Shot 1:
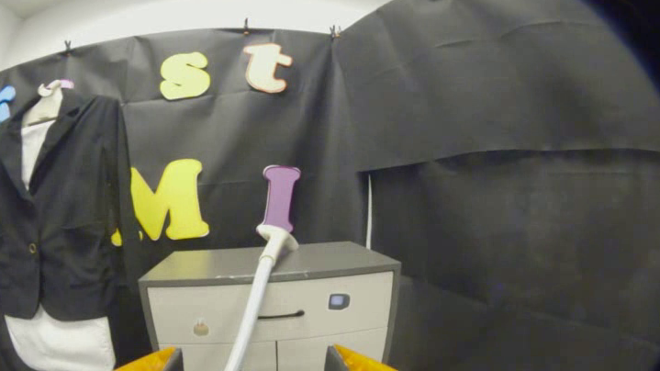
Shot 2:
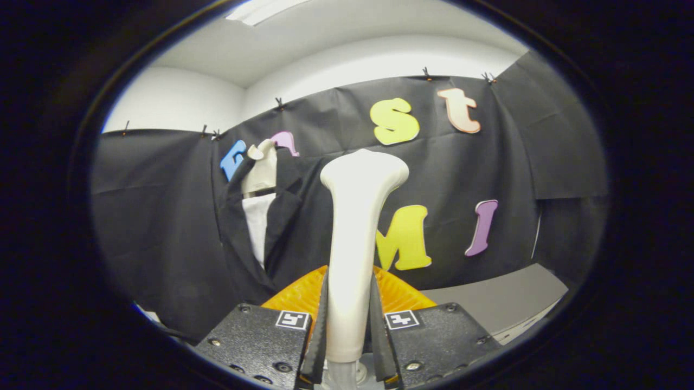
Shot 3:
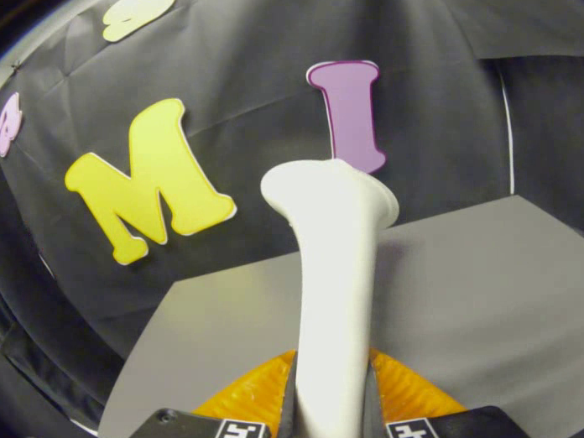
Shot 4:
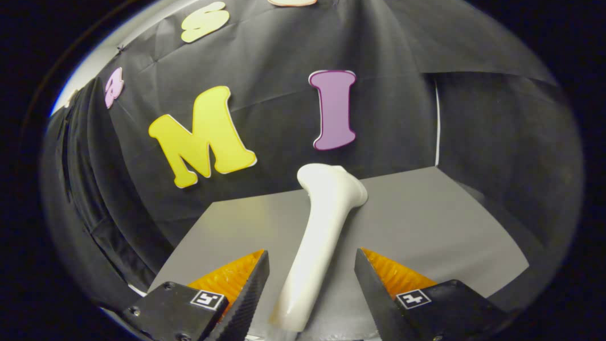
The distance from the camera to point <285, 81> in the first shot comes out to 111.7 centimeters.
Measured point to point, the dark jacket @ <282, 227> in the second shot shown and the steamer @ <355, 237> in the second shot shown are 22.5 centimeters apart.
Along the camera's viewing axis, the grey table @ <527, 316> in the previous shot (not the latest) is 10.8 centimeters out.
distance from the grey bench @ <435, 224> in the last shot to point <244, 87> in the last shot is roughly 56.8 centimeters
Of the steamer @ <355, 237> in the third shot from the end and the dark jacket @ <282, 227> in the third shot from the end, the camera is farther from the dark jacket.
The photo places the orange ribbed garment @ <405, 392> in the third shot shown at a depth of 8.1 centimeters.
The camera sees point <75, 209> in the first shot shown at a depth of 45.8 centimeters.
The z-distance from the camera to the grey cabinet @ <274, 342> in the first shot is 48.8 centimeters.
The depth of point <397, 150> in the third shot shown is 47.8 centimeters.
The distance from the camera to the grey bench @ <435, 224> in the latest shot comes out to 15.8 centimeters.
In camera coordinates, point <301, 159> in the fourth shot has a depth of 57.2 centimeters.
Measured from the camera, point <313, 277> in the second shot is 11.9 centimeters away.
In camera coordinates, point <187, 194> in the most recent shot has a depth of 59.7 centimeters.
